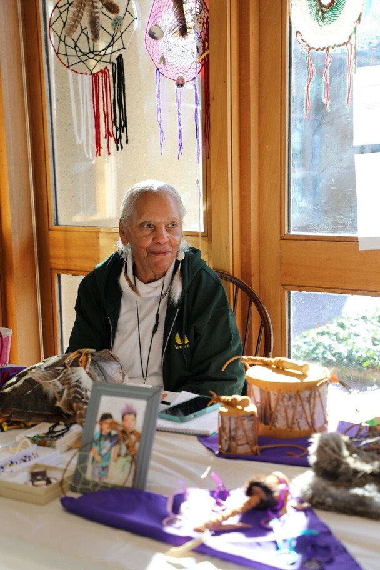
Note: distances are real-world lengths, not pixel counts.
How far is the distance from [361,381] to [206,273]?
80 centimetres

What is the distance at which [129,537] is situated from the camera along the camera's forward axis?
963 mm

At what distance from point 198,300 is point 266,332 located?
427mm

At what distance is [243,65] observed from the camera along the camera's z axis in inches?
94.3

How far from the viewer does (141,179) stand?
2748 mm

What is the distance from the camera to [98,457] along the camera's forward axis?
3.63 ft

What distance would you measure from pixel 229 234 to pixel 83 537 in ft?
5.39

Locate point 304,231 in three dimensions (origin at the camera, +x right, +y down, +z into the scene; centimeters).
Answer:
(46, -21, 242)

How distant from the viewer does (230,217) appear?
96.5 inches

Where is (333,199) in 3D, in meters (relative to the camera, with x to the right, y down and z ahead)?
(0.55, -0.33, 2.32)

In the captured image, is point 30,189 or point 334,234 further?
point 30,189

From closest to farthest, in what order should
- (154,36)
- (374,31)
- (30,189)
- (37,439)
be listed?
(37,439), (374,31), (154,36), (30,189)

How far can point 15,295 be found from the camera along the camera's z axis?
10.0ft

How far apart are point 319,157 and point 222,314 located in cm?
78

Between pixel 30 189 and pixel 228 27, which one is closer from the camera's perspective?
pixel 228 27

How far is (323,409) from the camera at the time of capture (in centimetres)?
128

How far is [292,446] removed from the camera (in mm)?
1246

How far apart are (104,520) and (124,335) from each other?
3.62ft

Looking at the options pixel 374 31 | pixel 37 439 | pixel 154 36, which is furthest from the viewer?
pixel 154 36

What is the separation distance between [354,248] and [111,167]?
1.20 metres

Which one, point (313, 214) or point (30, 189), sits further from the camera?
point (30, 189)

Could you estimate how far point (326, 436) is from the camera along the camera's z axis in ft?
3.57

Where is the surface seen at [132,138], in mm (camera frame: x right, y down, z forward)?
(-260, -666, 2734)
